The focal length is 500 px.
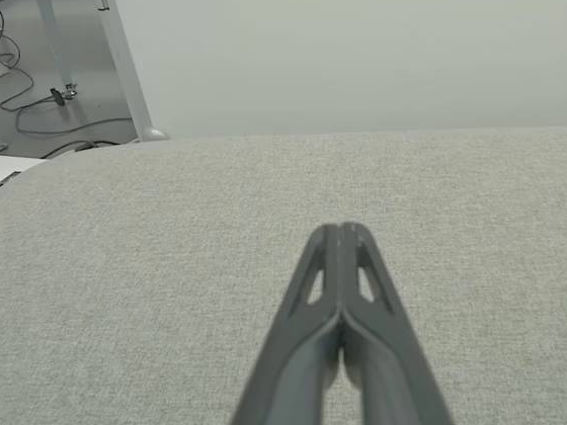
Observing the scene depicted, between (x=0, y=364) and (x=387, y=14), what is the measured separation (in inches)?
21.25

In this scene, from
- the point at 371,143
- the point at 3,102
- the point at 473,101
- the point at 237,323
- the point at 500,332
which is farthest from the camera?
the point at 3,102

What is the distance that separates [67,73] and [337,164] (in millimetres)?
1477

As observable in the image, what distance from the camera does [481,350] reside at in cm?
24.4

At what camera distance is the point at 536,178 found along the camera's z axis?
35.3 cm

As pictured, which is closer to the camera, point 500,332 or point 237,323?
point 500,332

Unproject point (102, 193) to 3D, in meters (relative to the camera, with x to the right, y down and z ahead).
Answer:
(-0.149, -0.016, 0.420)

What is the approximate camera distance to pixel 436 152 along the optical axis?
40.8cm

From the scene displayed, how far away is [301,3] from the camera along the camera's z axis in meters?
0.613

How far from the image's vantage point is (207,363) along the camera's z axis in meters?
0.263

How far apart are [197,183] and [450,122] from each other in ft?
1.350

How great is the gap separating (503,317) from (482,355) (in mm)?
29

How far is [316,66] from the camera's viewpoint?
660 mm

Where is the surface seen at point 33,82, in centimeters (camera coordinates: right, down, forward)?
(-85.5, -45.1, 174.1)

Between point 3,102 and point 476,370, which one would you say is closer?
point 476,370

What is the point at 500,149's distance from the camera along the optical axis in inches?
15.81

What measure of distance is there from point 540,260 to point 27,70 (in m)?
1.983

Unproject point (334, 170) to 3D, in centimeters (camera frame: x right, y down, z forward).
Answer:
(4.2, -3.5, 39.7)

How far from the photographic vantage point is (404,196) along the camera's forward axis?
35.4cm

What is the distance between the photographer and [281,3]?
618 mm

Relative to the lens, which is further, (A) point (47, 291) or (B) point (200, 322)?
(A) point (47, 291)

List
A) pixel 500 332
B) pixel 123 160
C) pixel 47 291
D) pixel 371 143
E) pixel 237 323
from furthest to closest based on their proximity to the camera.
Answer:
pixel 123 160
pixel 371 143
pixel 47 291
pixel 237 323
pixel 500 332

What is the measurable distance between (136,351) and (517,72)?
22.36 inches
